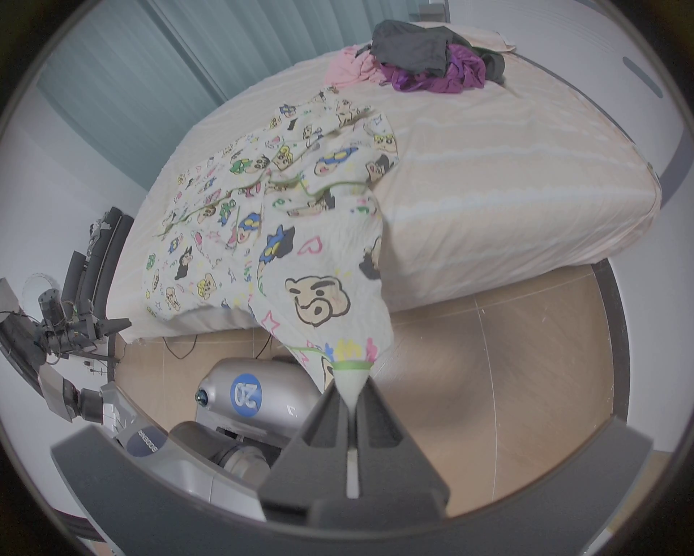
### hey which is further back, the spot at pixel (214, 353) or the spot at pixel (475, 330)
The spot at pixel (214, 353)

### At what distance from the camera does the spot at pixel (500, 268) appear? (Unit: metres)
Roughly 0.237 m

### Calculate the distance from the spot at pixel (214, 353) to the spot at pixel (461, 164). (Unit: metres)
Roughly 1.020 m

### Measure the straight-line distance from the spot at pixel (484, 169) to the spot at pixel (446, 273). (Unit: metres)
Roughly 0.143 m

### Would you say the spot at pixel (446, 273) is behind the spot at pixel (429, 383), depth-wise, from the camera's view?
No

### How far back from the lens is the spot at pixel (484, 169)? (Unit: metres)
Roughly 0.174 m

